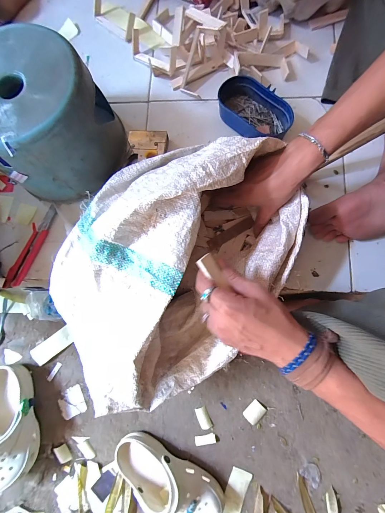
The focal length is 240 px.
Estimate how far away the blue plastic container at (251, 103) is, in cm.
48.2
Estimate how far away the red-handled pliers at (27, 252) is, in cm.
48.7
